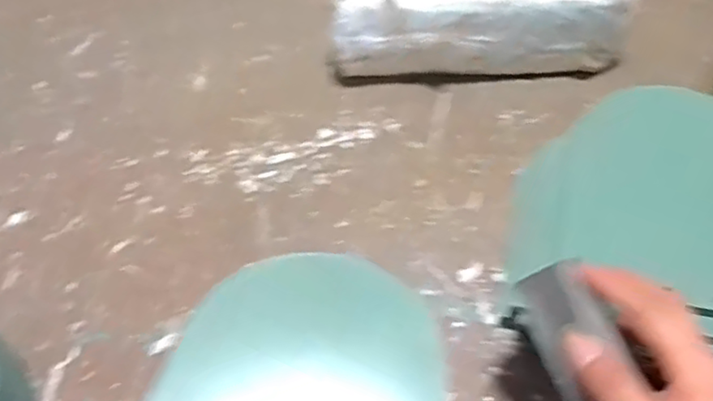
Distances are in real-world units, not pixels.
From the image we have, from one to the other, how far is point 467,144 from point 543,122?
72 mm

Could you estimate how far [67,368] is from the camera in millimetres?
486

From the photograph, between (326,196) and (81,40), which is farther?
(81,40)

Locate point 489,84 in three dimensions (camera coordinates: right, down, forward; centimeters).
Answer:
(12.1, -10.3, 57.9)

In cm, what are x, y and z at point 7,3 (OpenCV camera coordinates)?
(-33.6, -18.9, 67.9)

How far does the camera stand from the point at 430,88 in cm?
58.5

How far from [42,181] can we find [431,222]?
327mm

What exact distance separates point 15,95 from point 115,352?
27.1 cm

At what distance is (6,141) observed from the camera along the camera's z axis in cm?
58.9

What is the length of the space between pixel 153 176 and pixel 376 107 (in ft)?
0.651

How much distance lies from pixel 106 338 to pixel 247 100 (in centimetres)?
23.2

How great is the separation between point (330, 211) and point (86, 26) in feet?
1.065

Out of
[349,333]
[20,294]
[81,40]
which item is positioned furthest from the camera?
[81,40]

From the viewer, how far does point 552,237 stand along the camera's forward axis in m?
0.507

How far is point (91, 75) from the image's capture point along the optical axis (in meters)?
0.626

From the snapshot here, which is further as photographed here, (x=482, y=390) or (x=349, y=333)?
(x=482, y=390)

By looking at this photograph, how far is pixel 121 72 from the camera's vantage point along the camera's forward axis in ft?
2.062

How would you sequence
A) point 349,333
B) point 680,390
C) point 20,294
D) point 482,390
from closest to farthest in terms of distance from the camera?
point 680,390, point 349,333, point 482,390, point 20,294

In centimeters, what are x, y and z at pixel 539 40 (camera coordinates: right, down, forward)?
(15.2, -13.0, 53.2)

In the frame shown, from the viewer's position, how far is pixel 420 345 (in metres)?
0.354

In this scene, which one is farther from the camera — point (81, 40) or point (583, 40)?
point (81, 40)

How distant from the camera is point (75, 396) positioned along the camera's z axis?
0.476 m

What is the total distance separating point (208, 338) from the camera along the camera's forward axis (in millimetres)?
347
